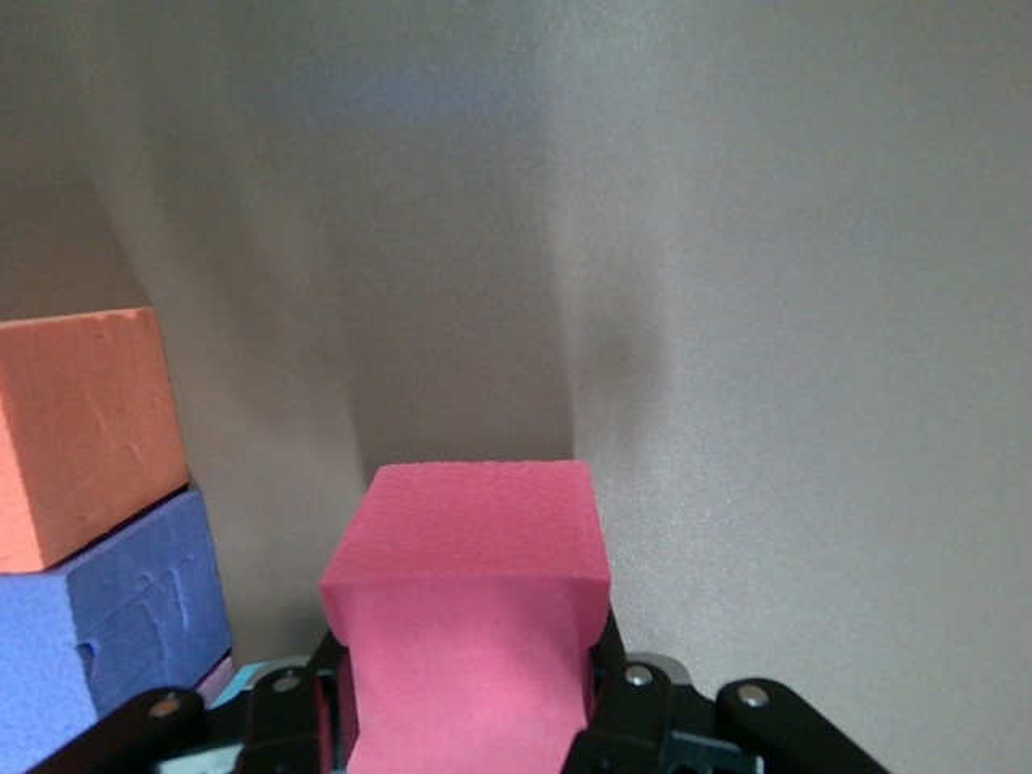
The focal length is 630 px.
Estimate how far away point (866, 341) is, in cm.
18.5
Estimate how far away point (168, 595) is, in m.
0.190
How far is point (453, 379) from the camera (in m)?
0.197
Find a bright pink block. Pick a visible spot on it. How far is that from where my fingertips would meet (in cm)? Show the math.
Where the fingertips would meet: pixel (478, 616), depth ≈ 16.4 cm
Bright pink block: pixel (468, 576), depth ≈ 11.9 cm
Forward = object depth - fingertip depth = 11.9 - 16.4 = -4.5 cm
Right of the fingertips ≈ 0.1 cm
Down from the fingertips ≈ -2.4 cm
Straight-line distance = √(forward² + right² + down²) = √((-4.5)² + 0.1² + (-2.4)²) = 5.1 cm
